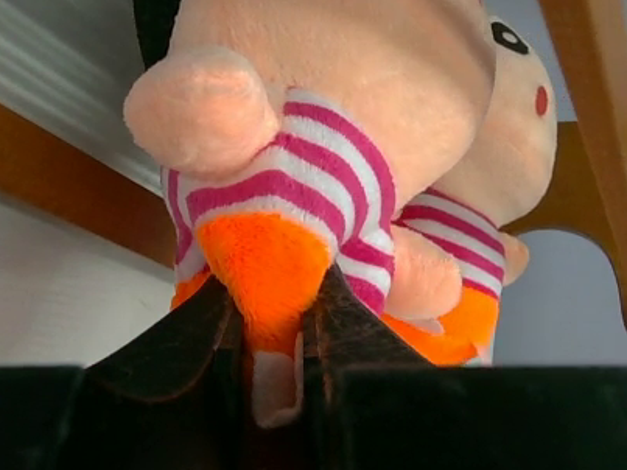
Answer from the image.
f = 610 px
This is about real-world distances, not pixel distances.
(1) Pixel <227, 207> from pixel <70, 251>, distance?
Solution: 100 mm
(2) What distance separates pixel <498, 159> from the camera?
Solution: 248 mm
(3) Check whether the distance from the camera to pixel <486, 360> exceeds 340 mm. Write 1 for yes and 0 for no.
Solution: 0
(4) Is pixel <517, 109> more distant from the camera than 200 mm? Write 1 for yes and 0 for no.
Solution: 1
